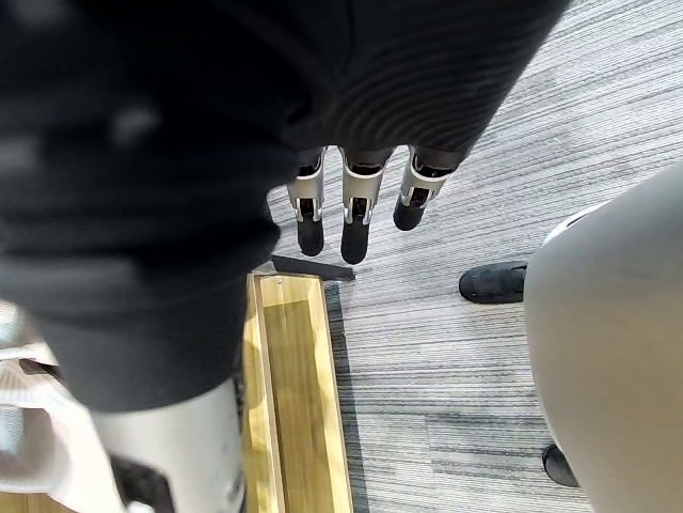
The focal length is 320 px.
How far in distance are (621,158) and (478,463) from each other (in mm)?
526

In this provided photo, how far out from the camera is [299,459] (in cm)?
58.7

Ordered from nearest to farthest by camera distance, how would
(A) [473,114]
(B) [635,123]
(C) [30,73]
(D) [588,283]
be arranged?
(C) [30,73]
(A) [473,114]
(D) [588,283]
(B) [635,123]

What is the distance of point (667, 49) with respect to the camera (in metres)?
0.44

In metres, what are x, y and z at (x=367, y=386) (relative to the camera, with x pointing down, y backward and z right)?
(0.233, -0.644, 0.070)

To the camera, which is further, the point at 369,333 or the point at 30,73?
the point at 369,333

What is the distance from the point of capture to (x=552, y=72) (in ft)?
1.68

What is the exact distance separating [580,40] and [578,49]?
16 mm

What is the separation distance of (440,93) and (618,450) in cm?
13.1

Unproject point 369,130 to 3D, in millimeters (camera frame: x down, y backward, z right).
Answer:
(-33, -76, 9)

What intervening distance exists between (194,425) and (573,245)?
152 mm

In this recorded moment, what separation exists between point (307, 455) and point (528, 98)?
0.72 metres

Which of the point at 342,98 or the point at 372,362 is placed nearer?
the point at 342,98

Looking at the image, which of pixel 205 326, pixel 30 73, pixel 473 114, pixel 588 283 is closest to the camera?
pixel 30 73

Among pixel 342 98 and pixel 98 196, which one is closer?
pixel 98 196

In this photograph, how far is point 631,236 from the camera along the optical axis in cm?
10.6

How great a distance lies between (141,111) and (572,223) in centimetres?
18.9

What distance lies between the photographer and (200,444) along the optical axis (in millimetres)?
58

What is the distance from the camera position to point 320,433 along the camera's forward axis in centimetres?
57.7

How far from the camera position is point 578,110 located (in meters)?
0.49

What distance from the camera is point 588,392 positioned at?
120 millimetres

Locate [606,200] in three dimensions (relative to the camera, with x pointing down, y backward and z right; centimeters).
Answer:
(-10.4, -47.2, 40.6)

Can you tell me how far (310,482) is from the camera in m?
0.58
